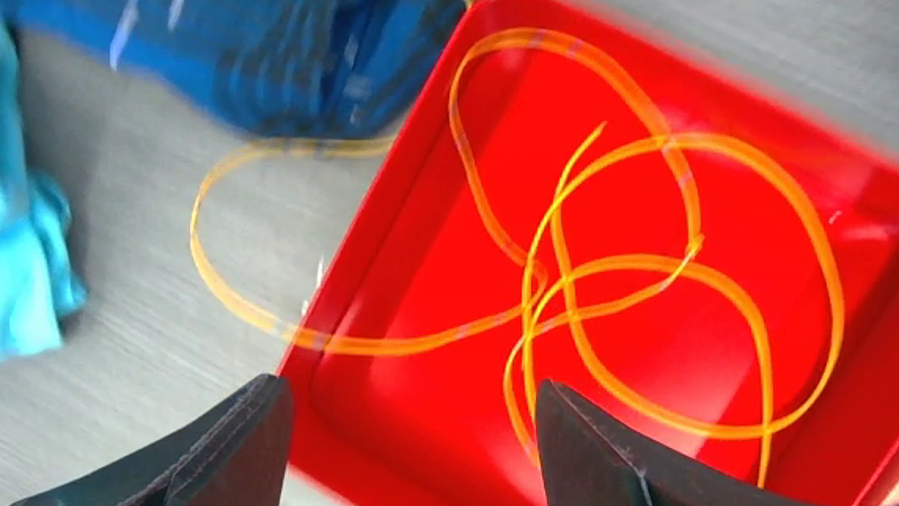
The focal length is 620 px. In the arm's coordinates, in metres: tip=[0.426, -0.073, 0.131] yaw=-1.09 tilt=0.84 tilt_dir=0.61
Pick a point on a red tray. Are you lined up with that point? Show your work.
Red tray: pixel (393, 489)
Spot straight below the gripper: (452, 351)
Error right in the picture ≈ -0.022 m
Error up in the picture ≈ -0.055 m
Picture right, in the arm's axes = (cos(yaw), sin(yaw)) = (cos(-1.09), sin(-1.09)) = (0.462, -0.887)
Picture up, in the arm's axes = (-sin(yaw), cos(yaw)) = (0.887, 0.462)
Move = error right × picture right + error up × picture up = -0.022 × (0.462, -0.887) + (-0.055) × (0.887, 0.462) = (-0.059, -0.006) m
New position = tip + move = (0.426, -0.073) + (-0.059, -0.006) = (0.367, -0.079) m
Length of the move = √((-0.059)² + (-0.006)²) = 0.059 m
Lined up (within 0.02 m)? 0.059 ≥ 0.02, so no
